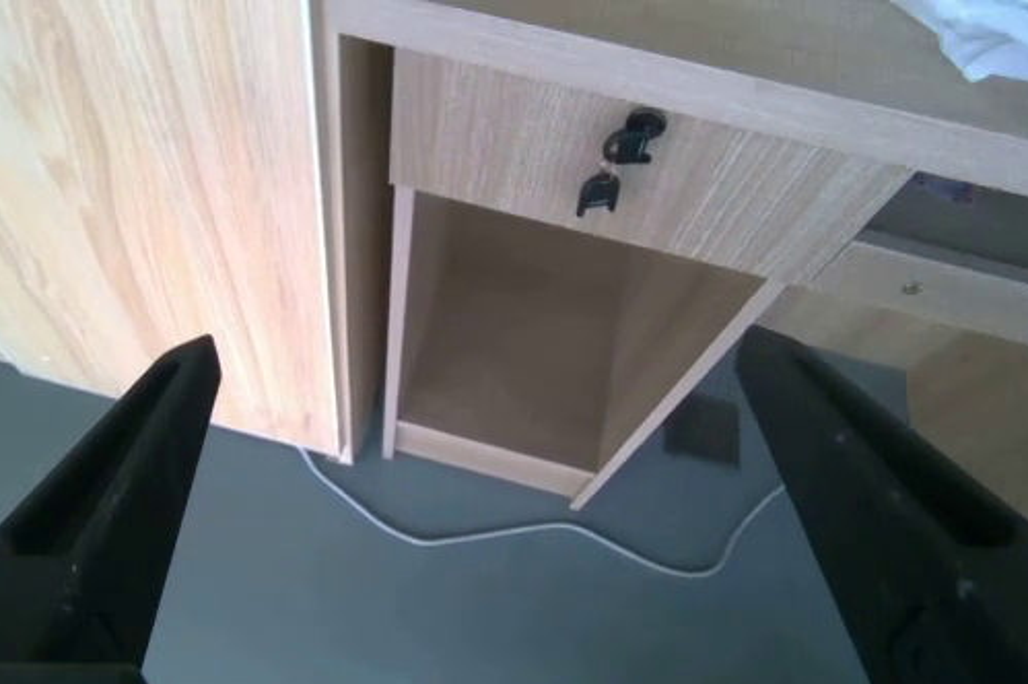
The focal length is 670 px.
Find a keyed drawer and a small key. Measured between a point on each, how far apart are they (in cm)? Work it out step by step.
Keyed drawer: at (752, 202), depth: about 38.9 cm
Small key: at (602, 186), depth: about 38.8 cm
Offset in the image plane: about 8.9 cm
Depth offset = 38.9 - 38.8 = 0.1 cm
Straight-line distance = sqrt(offset in the image plane^2 + depth offset^2) = sqrt(8.9^2 + 0.1^2) = 8.9 cm
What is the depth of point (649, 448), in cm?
96.7
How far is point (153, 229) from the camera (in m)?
0.510
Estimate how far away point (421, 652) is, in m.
0.790
